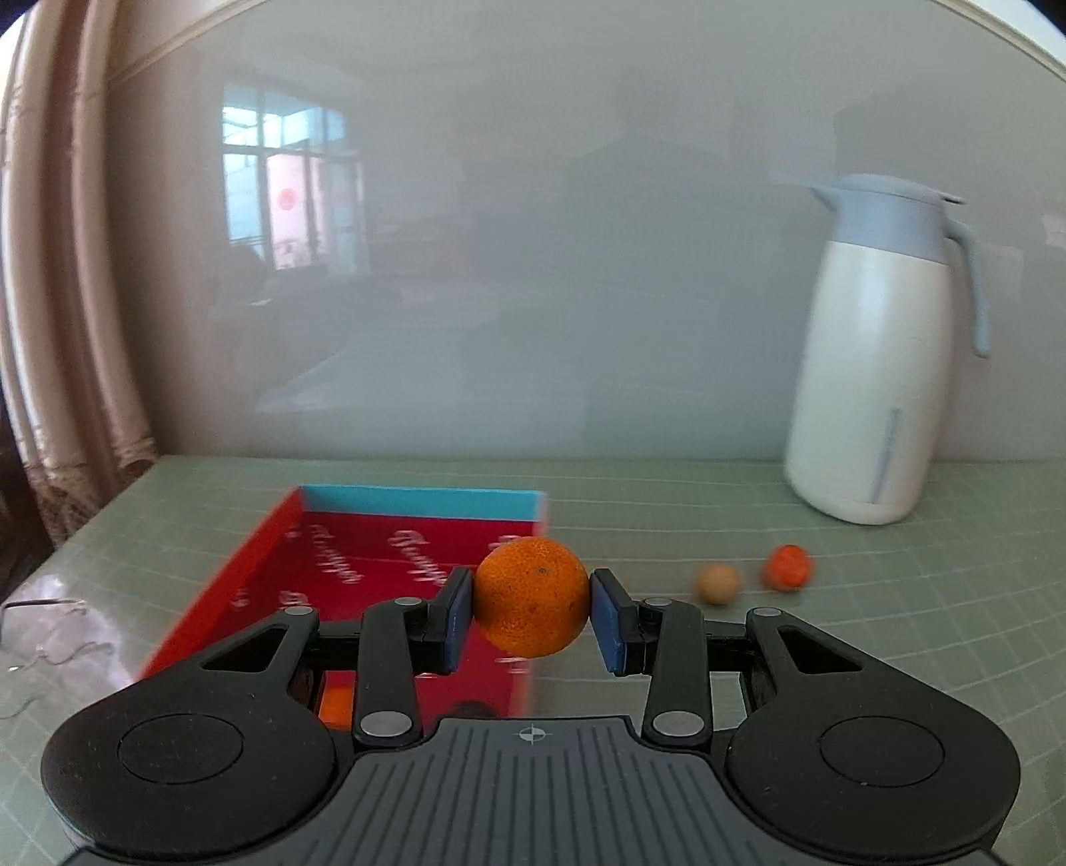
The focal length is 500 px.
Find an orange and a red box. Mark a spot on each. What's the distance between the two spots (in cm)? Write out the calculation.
Orange: at (531, 587), depth: about 12.9 cm
Red box: at (334, 548), depth: about 32.5 cm
Gap in the image plane: about 14.0 cm
Depth gap = 32.5 - 12.9 = 19.6 cm
Distance = sqrt(gap in the image plane^2 + depth gap^2) = sqrt(14.0^2 + 19.6^2) = 24.1 cm
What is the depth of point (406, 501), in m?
0.307
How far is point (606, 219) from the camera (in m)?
0.385
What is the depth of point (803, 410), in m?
0.350
